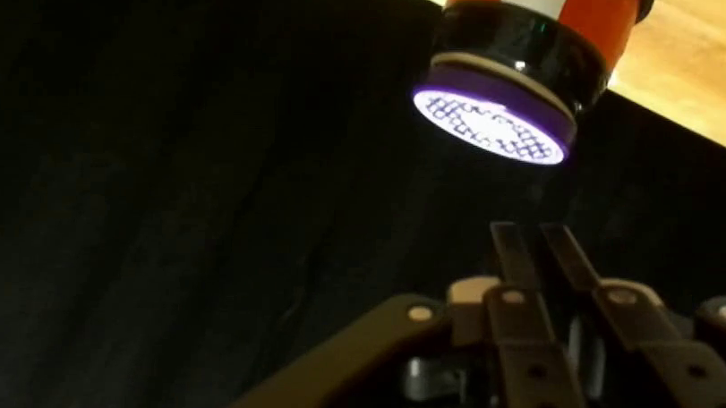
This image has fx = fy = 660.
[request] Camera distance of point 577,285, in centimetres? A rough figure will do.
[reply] Approximately 14 cm.
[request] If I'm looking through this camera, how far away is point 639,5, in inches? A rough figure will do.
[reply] Approximately 10 in.
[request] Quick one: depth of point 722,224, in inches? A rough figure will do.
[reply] Approximately 35 in.
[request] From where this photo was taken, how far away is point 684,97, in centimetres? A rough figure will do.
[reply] Approximately 47 cm.
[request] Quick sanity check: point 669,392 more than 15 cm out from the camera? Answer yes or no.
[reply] No.
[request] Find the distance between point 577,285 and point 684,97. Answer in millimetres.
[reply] Approximately 397 mm.
